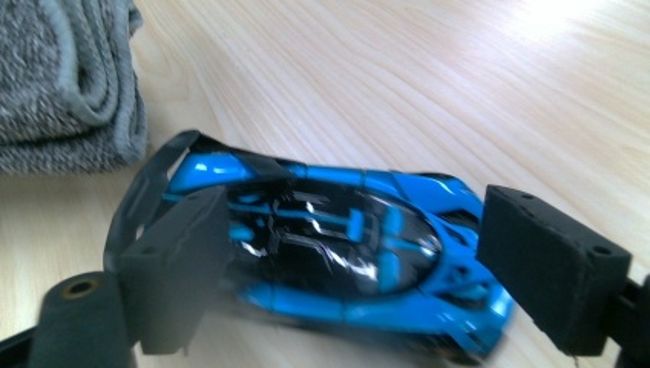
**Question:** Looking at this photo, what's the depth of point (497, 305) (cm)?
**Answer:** I'd estimate 11.3 cm.

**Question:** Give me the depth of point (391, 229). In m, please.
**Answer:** About 0.121 m from the camera.

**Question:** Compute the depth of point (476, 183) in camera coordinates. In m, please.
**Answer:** About 0.160 m.

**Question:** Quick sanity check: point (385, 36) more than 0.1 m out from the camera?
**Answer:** yes

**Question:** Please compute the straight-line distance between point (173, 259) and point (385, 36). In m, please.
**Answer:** About 0.211 m.

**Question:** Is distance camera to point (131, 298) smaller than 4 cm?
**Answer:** no

